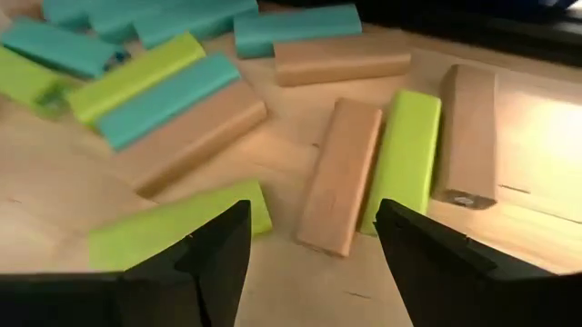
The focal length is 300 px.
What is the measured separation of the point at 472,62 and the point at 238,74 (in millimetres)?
137

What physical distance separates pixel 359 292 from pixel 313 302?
0.019 m

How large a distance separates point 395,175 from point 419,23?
0.113m

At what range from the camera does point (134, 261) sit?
0.117 metres

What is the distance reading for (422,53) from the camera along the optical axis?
175 millimetres

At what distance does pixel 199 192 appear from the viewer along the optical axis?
0.141m

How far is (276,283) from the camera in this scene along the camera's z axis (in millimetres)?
122

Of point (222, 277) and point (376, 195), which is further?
point (376, 195)

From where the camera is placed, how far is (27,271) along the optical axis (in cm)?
12.9

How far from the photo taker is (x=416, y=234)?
79 mm

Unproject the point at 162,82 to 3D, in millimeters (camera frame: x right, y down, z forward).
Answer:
(-69, -44, 156)

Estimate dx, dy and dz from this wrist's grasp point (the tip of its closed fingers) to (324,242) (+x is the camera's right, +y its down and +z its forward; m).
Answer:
(0.003, 0.013, 0.009)

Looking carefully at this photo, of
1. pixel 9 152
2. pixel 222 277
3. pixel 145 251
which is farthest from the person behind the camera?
pixel 9 152

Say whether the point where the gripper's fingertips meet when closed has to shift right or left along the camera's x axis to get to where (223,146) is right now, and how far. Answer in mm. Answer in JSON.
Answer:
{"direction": "left", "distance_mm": 44}

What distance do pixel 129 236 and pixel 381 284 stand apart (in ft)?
0.349

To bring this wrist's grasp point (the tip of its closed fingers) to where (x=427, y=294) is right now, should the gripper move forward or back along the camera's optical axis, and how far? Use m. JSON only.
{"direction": "back", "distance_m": 0.034}

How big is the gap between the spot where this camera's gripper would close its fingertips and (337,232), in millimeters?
16

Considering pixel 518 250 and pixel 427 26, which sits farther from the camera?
pixel 427 26

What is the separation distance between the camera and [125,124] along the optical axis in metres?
0.145

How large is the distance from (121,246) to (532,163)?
193 mm

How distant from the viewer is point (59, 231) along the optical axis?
0.445 feet

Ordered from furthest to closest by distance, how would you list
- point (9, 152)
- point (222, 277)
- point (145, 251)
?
point (9, 152) → point (145, 251) → point (222, 277)

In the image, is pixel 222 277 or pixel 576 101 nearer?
pixel 222 277

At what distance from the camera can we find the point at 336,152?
0.433 ft

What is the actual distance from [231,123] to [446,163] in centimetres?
10.1

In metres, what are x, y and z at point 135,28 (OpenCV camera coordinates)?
(-0.098, -0.085, 0.183)

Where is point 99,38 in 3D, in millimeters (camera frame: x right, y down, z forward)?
(-118, -77, 180)
